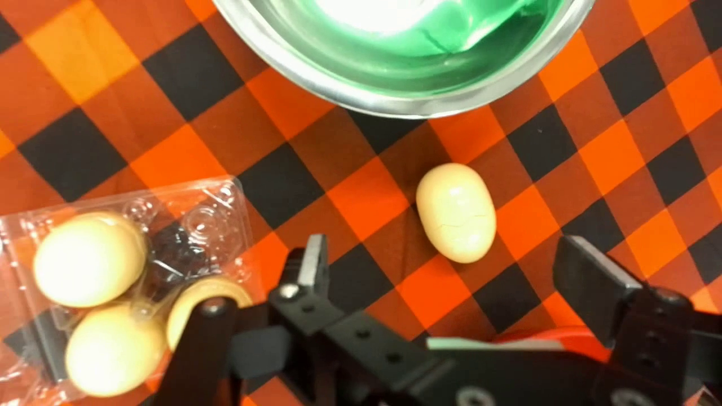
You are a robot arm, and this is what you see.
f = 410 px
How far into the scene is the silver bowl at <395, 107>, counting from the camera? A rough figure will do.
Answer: Its depth is about 0.19 metres.
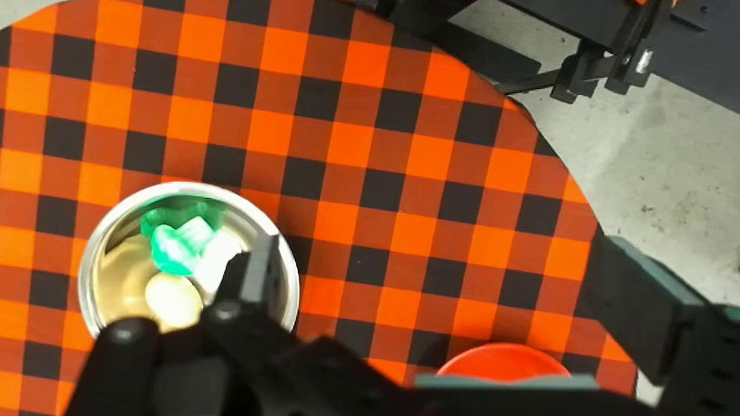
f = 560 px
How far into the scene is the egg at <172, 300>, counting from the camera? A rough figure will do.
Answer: Its depth is about 0.53 metres.
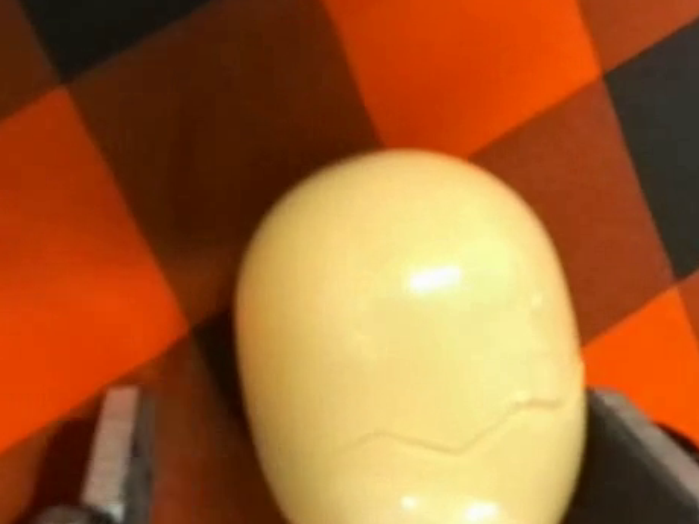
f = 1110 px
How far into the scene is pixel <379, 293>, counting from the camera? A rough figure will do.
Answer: Its depth is about 0.14 metres.
